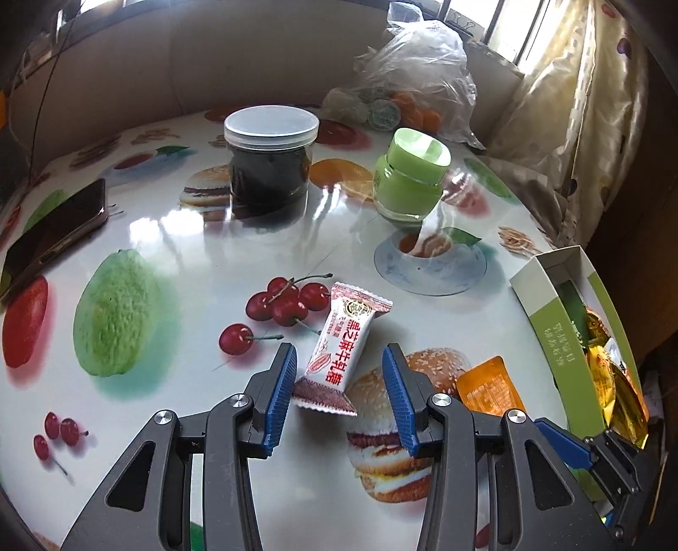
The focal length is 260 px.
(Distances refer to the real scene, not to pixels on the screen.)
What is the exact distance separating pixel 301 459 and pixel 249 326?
0.074 metres

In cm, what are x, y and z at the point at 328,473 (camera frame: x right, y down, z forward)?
(-0.4, 8.9, 9.9)

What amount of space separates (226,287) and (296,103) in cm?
35.3

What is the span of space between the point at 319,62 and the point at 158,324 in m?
0.421

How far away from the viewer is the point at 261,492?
88 millimetres

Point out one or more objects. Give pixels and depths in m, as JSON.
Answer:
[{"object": "nougat candy", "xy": [341, 348], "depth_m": 0.118}]

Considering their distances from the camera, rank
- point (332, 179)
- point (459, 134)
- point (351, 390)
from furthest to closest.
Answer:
point (459, 134) > point (332, 179) > point (351, 390)

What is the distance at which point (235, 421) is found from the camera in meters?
0.067

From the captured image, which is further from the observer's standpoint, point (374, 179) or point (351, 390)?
point (374, 179)

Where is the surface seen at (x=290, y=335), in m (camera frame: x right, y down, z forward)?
(-0.025, 0.027, 0.136)

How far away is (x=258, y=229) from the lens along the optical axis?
0.172m

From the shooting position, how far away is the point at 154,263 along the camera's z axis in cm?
14.1

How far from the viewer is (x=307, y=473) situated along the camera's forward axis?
98mm

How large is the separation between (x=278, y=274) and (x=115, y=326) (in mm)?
110

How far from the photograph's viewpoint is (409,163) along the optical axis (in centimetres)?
16.3

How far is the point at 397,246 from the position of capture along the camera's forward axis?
188mm

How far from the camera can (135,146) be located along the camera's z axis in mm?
215

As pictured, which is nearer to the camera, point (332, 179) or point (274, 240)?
point (274, 240)
